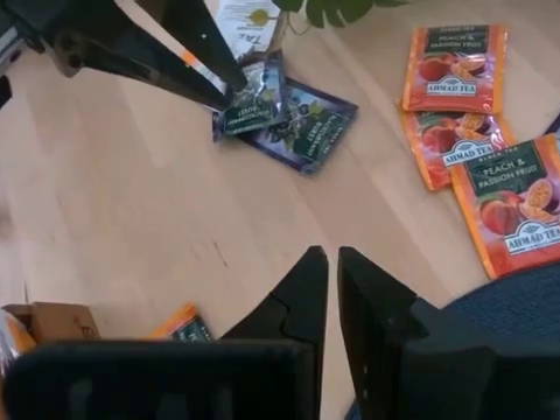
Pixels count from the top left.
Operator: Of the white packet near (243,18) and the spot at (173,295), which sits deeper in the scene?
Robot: the white packet near (243,18)
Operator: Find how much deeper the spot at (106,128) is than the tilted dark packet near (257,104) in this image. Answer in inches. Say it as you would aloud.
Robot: two inches
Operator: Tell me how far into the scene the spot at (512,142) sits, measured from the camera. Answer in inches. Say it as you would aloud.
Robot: ten inches
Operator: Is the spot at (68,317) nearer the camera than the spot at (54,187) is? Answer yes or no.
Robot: yes
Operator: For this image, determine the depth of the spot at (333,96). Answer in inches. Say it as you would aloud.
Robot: twelve inches
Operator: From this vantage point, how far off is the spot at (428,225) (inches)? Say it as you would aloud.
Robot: ten inches
